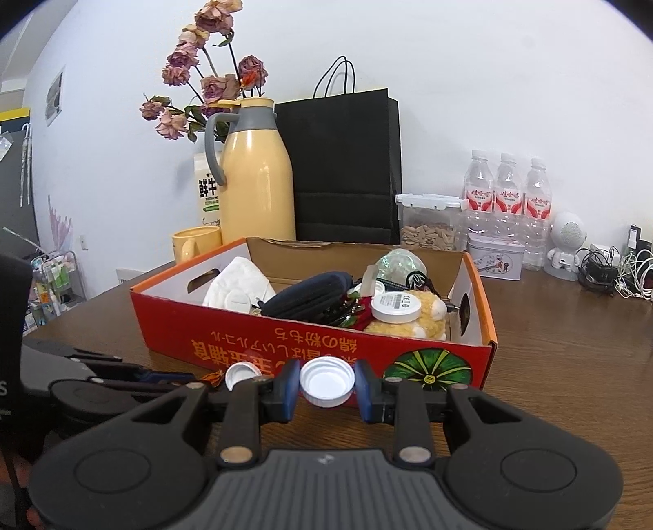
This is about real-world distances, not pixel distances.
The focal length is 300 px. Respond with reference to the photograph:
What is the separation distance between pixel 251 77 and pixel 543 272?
2.164 ft

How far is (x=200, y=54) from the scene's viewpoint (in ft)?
2.066

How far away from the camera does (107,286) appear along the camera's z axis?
1.262 meters

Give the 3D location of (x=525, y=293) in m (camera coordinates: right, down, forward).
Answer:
(0.316, -0.002, 0.410)

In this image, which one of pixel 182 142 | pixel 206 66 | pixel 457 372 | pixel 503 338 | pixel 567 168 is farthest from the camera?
pixel 182 142

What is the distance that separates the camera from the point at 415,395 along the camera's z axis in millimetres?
85

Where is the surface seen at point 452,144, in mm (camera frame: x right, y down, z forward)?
(257, -308, 529)

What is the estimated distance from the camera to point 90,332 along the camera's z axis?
0.322m

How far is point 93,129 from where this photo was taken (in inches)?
36.90

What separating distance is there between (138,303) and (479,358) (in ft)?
0.978

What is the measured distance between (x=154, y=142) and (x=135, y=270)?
0.543m

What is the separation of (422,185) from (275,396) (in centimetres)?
60.1

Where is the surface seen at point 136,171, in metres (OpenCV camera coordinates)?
(-0.706, -0.458, 0.899)

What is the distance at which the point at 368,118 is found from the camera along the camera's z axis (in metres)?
0.472

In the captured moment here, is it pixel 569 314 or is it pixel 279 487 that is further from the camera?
pixel 569 314

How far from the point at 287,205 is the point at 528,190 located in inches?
18.23

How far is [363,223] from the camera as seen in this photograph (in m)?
0.551

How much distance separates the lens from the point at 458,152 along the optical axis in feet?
1.740

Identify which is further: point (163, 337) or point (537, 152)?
point (537, 152)

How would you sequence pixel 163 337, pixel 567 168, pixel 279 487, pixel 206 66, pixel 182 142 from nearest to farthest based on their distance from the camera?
pixel 279 487, pixel 163 337, pixel 567 168, pixel 206 66, pixel 182 142

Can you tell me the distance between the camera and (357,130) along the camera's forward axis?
0.492 m

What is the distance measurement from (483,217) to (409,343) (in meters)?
0.458

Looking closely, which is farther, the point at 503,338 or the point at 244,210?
the point at 244,210
